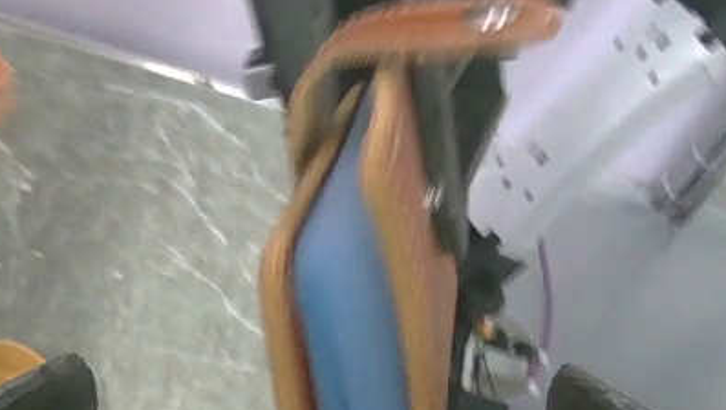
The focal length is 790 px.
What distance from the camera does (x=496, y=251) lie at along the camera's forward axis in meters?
0.571

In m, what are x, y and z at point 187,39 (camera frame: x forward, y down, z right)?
(0.871, -0.177, -0.190)

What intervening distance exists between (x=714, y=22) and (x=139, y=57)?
0.567 m

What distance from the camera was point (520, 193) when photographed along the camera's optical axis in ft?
1.814

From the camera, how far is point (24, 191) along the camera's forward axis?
684 mm

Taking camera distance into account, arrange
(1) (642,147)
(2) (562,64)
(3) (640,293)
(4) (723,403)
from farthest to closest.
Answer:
(1) (642,147), (3) (640,293), (4) (723,403), (2) (562,64)

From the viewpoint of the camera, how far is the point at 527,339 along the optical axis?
70.3cm

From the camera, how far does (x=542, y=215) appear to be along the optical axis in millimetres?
564

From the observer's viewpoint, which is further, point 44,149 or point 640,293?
point 640,293

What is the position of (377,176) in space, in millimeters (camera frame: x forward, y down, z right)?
(109, -4, 2)

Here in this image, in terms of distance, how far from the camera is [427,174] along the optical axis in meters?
0.158

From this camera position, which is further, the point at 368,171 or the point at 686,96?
the point at 686,96

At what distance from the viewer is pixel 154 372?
0.597 m

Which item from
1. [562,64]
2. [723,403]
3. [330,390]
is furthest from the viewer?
[723,403]

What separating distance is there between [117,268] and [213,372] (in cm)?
12.6

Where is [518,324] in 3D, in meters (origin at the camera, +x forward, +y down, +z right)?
(0.712, 0.109, 0.141)

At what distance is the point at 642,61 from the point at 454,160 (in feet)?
1.261

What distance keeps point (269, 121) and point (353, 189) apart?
0.724 metres

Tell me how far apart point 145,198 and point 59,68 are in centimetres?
19.0

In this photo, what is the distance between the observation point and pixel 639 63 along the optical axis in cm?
51.5

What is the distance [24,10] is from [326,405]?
2.925 ft

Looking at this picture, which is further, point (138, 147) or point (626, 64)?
point (138, 147)

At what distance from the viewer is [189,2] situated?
0.838 m
